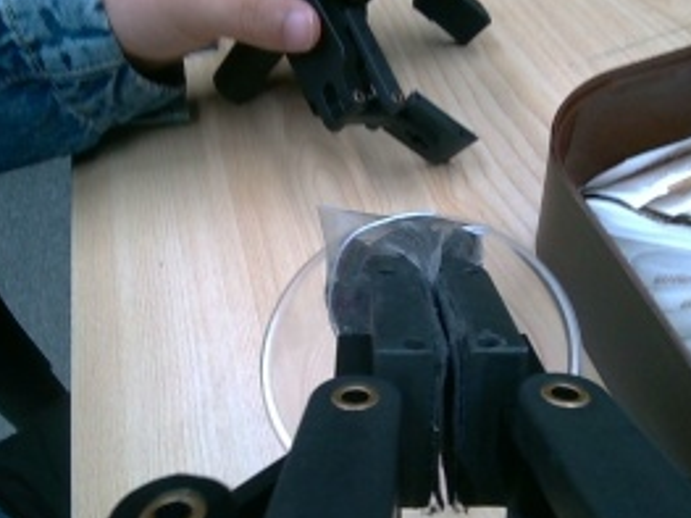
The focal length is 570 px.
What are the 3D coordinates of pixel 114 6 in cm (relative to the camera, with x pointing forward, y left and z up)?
(24.5, 9.7, 10.7)

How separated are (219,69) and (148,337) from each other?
14.8 cm

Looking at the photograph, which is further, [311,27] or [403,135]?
[403,135]

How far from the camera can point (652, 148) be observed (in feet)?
0.716

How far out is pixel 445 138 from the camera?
0.244m

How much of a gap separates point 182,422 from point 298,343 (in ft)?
0.175

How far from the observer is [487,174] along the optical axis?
0.883ft

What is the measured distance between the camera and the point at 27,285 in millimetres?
1150

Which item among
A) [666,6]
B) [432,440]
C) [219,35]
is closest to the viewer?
[432,440]

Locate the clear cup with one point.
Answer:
[285,340]

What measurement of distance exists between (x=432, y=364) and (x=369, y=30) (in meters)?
0.185

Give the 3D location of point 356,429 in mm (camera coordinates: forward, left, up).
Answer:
(65, -1, -19)

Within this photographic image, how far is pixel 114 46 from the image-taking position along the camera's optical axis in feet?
0.828

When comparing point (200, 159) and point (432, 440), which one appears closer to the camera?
point (432, 440)

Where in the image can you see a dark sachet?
(361,266)

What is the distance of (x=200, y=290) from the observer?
10.03 inches

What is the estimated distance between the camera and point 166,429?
0.221 metres

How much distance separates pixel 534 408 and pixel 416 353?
0.018 m

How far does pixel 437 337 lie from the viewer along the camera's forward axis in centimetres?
8.4
